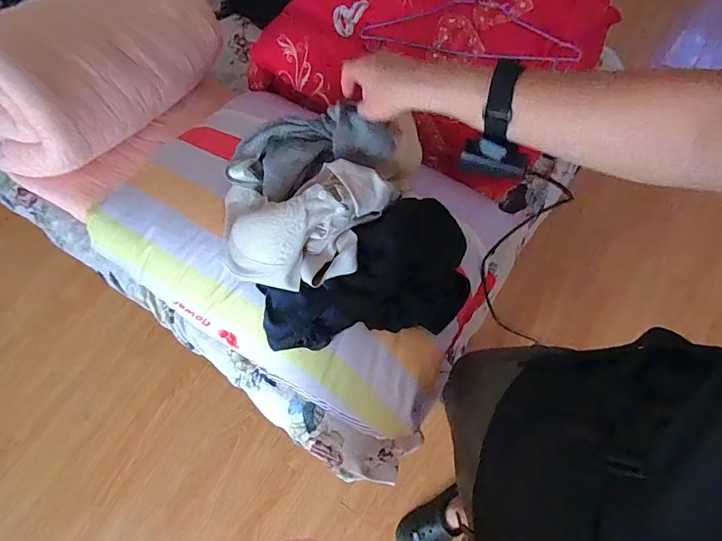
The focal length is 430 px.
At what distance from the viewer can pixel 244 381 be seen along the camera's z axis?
3.042ft

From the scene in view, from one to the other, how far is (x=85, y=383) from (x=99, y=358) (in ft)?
0.281

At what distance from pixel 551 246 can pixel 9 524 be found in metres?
1.956

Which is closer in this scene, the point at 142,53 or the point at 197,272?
the point at 197,272

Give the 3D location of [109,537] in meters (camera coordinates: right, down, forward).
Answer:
(-0.740, 0.786, 1.254)

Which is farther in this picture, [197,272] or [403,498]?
[403,498]

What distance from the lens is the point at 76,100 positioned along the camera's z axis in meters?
0.681

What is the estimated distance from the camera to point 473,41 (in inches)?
30.59

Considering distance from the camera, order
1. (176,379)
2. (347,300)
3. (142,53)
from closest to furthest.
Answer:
1. (347,300)
2. (142,53)
3. (176,379)

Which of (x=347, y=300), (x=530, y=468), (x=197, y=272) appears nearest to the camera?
(x=530, y=468)

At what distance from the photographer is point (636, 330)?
145.1 centimetres

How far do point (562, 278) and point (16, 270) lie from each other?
190.6 centimetres

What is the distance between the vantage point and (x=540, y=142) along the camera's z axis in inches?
16.26

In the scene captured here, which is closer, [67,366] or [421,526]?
[421,526]

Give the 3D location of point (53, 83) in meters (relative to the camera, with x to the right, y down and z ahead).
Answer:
(-0.472, -0.286, 0.654)

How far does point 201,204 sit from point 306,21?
1.435 feet

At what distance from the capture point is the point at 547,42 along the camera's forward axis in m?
0.754

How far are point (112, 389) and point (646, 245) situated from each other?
179.5cm

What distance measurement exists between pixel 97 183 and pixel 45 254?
939 mm

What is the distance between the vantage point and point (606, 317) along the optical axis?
148.4cm

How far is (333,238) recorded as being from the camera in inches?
23.92

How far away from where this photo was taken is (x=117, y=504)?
127.9 centimetres

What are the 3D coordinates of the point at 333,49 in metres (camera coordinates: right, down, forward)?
(-0.052, -0.426, 0.823)
